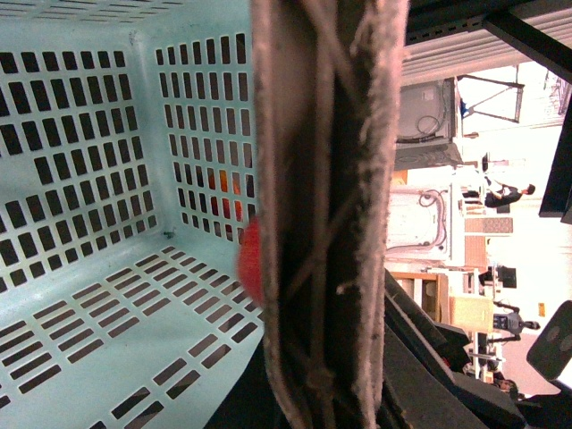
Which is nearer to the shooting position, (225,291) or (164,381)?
(164,381)

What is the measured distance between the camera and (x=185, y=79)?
0.291 m

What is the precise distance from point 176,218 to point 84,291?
107mm

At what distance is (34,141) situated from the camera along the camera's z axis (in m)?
0.267

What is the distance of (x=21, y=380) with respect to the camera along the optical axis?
0.794 feet

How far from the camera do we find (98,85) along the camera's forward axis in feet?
0.945

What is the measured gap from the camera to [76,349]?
0.852 feet

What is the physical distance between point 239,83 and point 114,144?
13.2 centimetres

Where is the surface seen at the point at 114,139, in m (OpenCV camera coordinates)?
(-0.150, -0.069, 0.312)

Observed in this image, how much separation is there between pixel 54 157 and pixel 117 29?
0.378 ft

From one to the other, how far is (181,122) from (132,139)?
51 mm

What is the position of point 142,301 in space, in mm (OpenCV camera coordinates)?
(-121, 70, 299)

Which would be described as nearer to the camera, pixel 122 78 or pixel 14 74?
pixel 14 74

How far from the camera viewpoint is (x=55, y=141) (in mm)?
278

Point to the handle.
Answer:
(249,258)

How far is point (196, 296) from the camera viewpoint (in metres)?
0.304

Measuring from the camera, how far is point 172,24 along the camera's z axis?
27.4cm

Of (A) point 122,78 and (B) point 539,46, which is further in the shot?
(B) point 539,46
